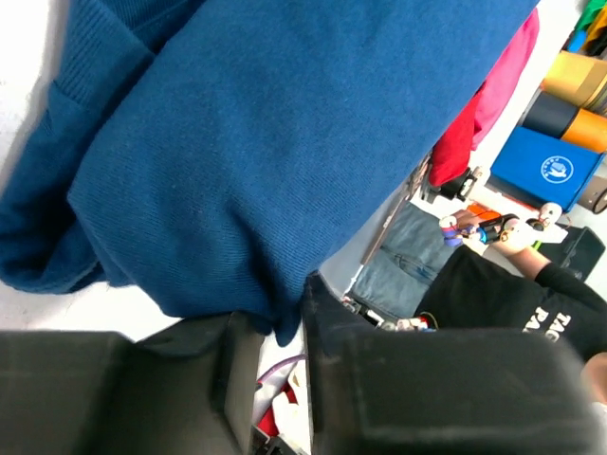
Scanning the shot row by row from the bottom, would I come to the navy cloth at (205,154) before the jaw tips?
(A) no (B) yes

(A)

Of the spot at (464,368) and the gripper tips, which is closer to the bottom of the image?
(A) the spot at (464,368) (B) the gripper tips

(A)

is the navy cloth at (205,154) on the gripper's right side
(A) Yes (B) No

(B)

